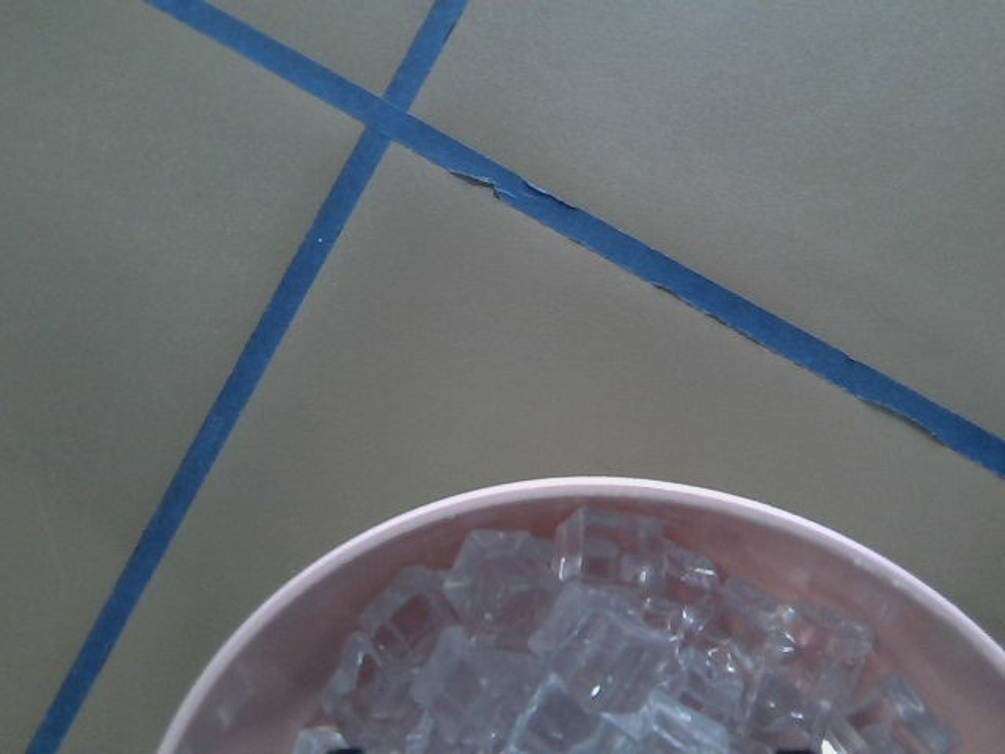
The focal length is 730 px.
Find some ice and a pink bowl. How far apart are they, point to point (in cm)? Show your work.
Ice: pixel (500, 585), depth ≈ 18.8 cm
Pink bowl: pixel (253, 698), depth ≈ 17.0 cm
Difference across the image ≈ 6.1 cm
Depth difference = 18.8 - 17.0 = 1.8 cm
Total distance = √(difference across the image² + depth difference²) = √(6.1² + 1.8²) = 6.4 cm
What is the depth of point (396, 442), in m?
0.245
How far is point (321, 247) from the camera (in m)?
0.248
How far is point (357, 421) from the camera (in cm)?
24.6
